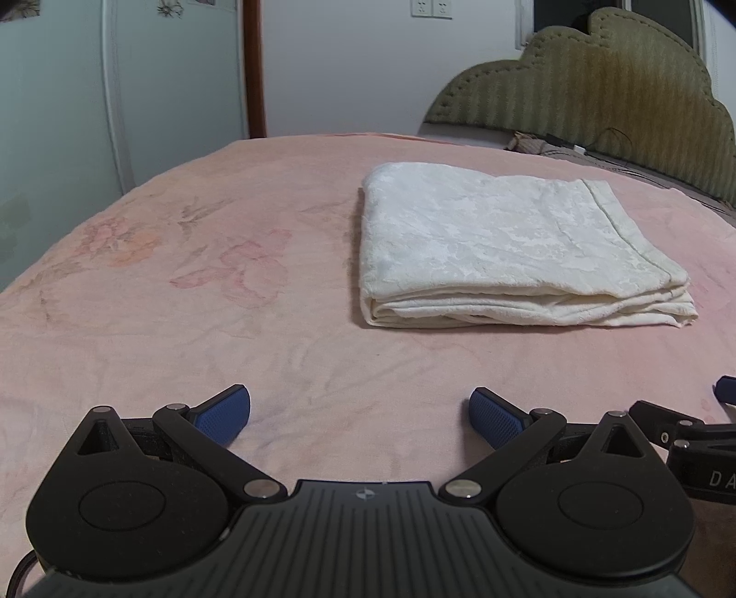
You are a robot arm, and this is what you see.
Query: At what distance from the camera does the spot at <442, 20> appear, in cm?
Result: 108.0
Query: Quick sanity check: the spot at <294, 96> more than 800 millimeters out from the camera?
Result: Yes
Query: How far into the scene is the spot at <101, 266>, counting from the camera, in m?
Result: 0.226
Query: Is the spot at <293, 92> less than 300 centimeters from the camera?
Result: Yes
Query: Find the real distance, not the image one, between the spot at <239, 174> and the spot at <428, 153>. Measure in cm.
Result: 33.2
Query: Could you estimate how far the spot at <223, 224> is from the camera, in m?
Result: 0.279
